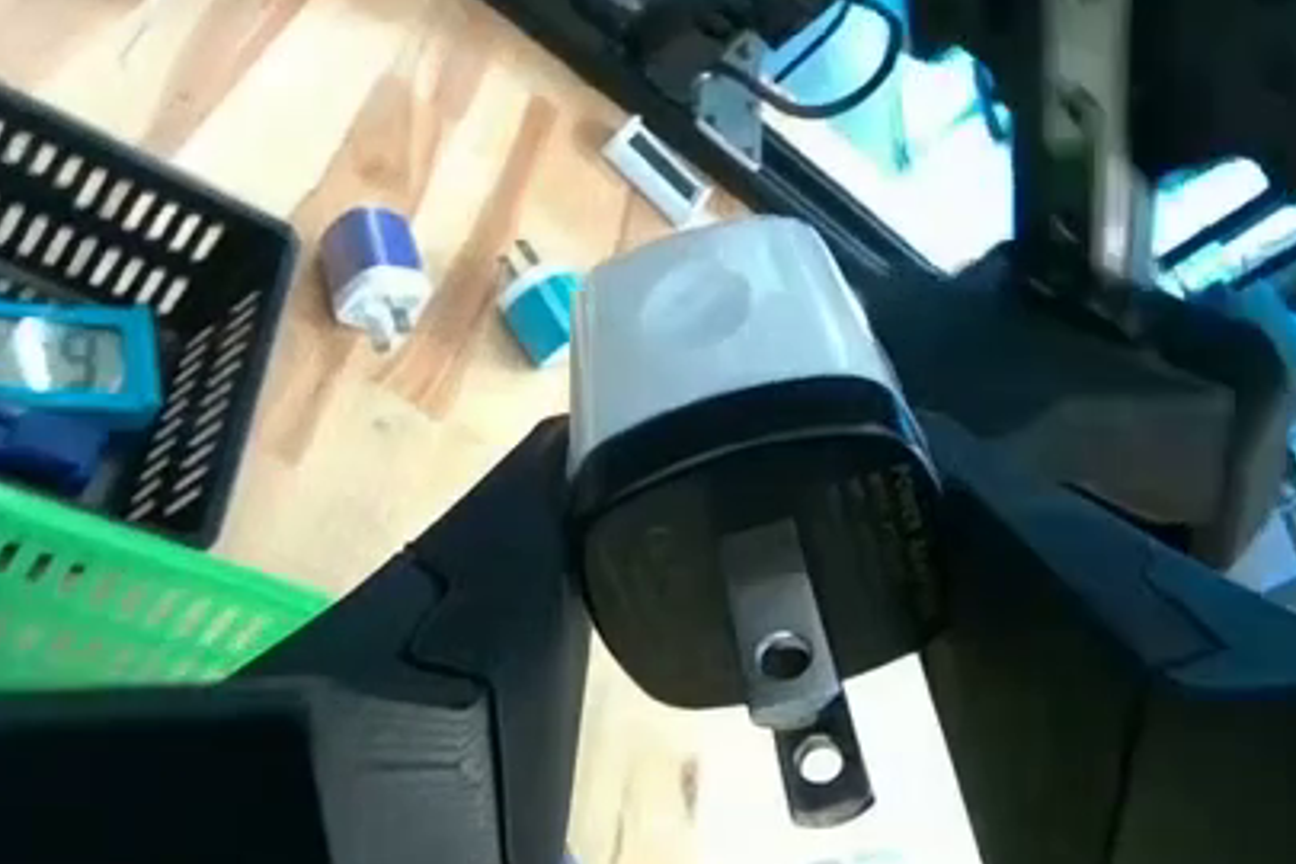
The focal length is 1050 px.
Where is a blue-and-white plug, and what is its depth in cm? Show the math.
Location: (376, 283)
Edge pixels: (350, 213), (398, 343)
Size in pixels = sqrt((398 - 350)^2 + (343 - 213)^2) = 139 px
True size ≈ 5.0 cm
Depth = focal length * true size / size in pixels = 1050 * 5.0 / 139 = 37.8 cm
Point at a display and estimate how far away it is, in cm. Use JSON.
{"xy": [49, 353], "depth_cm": 28.4}
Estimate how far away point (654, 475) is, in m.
0.08
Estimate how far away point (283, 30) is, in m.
0.45
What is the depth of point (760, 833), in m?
0.37
